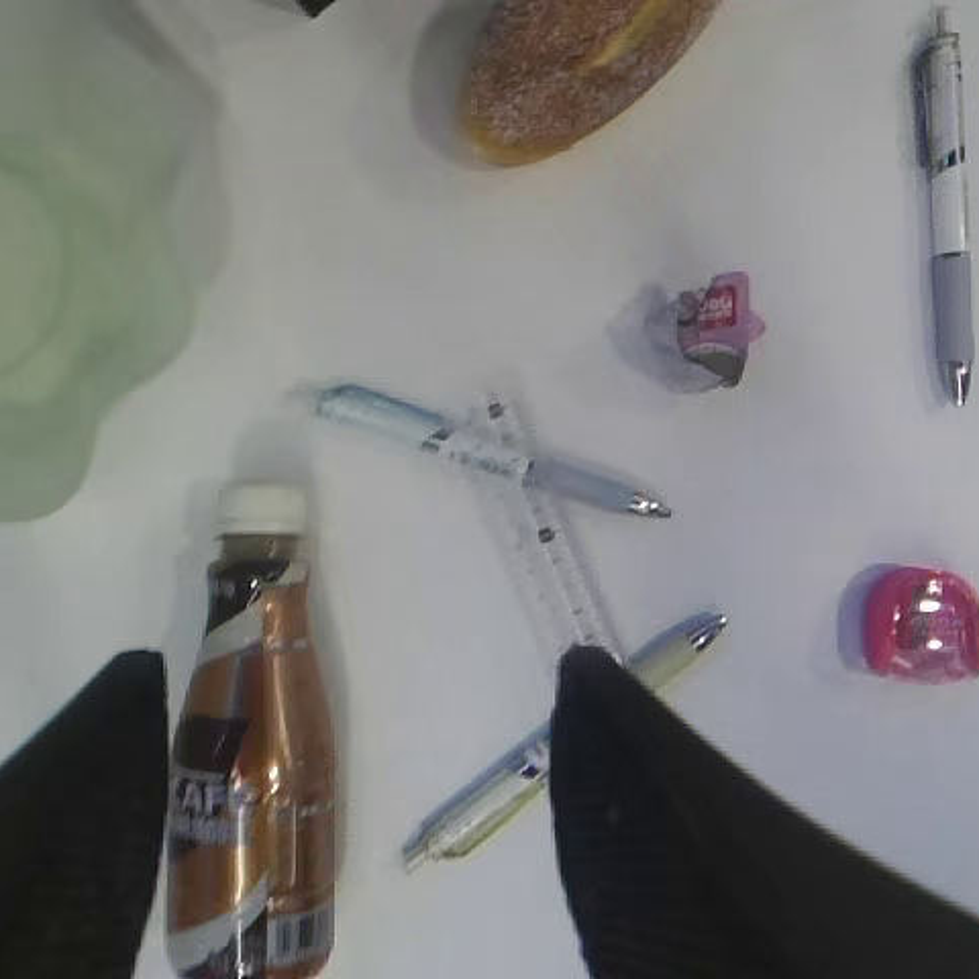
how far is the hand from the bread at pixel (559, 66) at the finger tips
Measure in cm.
Around 28.2 cm.
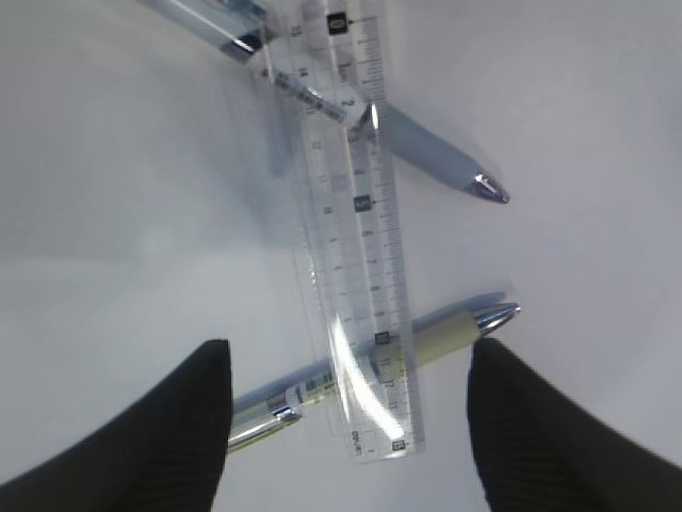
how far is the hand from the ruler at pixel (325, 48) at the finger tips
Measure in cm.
Around 8.3 cm.
